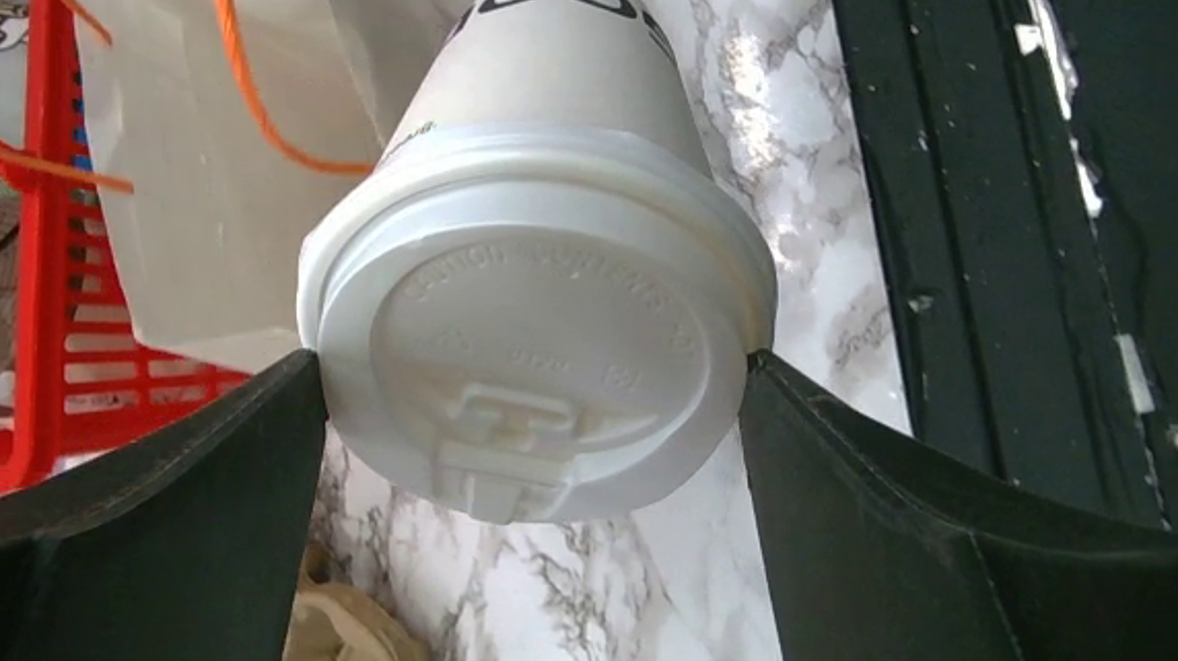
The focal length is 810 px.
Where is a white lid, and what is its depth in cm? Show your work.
Location: (536, 305)
Opposite edges: (299, 324), (771, 324)
Span in the image = 771 - 299 = 472 px
Physical span ≈ 8.1 cm
Depth = focal length × physical span / span in the image = 810 × 8.1 / 472 = 13.9 cm
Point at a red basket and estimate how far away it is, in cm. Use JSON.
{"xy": [97, 390], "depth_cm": 41.0}
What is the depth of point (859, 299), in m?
0.433
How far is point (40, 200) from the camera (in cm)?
38.5
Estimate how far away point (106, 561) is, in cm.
7.4
